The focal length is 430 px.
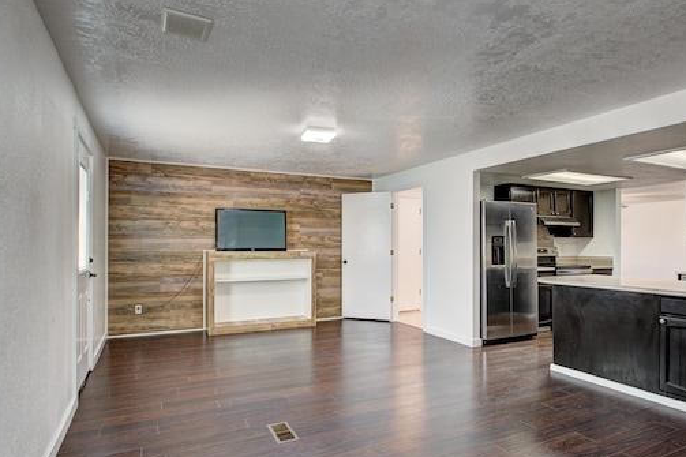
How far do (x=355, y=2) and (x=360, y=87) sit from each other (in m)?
1.07

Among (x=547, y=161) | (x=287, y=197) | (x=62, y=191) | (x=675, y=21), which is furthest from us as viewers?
(x=287, y=197)

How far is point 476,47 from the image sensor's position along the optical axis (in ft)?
8.12

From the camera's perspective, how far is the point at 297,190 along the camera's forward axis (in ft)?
22.0

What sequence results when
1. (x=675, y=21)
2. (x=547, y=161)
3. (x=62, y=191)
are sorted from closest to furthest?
(x=675, y=21)
(x=62, y=191)
(x=547, y=161)

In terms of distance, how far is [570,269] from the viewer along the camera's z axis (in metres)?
6.42

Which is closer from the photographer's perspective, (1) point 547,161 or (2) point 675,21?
(2) point 675,21

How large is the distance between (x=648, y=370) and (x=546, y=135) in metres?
2.24

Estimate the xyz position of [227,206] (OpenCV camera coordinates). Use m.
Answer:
(-1.65, -0.31, 6.24)

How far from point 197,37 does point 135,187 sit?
12.8ft

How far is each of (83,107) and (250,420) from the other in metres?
2.78

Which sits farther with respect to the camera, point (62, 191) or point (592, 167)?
point (592, 167)

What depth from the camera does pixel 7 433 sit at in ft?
5.51

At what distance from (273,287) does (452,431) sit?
13.4ft

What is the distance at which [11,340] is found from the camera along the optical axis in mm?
1757

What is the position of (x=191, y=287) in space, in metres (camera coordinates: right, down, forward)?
(-2.09, 0.82, 6.00)

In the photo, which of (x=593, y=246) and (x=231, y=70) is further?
(x=593, y=246)

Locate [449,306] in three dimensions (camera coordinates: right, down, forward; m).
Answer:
(1.38, 1.01, 5.49)

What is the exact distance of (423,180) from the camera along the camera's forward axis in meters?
6.05

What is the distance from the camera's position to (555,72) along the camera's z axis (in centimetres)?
283

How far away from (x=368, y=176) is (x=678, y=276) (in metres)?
4.59

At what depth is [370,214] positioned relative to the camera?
6856 millimetres

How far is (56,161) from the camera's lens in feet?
8.66
